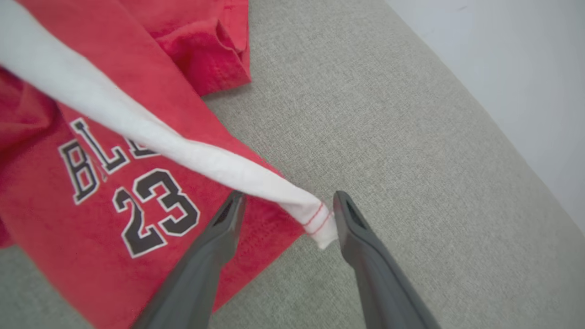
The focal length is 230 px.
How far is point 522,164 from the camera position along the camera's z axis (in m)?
0.23

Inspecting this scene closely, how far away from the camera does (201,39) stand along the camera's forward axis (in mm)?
101

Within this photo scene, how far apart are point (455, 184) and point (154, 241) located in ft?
0.68

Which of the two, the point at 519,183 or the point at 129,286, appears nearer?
the point at 129,286

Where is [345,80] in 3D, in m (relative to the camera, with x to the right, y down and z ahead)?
(0.042, -0.064, 0.174)

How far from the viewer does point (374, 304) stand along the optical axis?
62mm

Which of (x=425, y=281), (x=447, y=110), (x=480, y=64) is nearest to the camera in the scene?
(x=425, y=281)

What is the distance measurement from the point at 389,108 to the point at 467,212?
4.00 inches

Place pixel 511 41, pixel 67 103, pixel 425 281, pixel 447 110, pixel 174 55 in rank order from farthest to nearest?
1. pixel 511 41
2. pixel 447 110
3. pixel 425 281
4. pixel 174 55
5. pixel 67 103

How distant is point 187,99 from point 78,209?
61mm

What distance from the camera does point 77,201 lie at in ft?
0.28

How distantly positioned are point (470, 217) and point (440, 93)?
0.390 ft

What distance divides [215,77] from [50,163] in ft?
0.26

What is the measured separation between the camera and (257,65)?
6.03 inches

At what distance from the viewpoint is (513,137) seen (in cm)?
38.5

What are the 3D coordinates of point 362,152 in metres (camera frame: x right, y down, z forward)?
(0.050, -0.008, 0.156)

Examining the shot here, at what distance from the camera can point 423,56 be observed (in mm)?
233

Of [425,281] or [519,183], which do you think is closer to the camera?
[425,281]

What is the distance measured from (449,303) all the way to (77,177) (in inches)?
8.49

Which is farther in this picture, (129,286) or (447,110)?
(447,110)

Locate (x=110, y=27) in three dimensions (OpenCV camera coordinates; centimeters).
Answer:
(-7.2, -5.5, 8.7)

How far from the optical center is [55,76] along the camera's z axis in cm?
7.2

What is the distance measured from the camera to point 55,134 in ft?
0.28
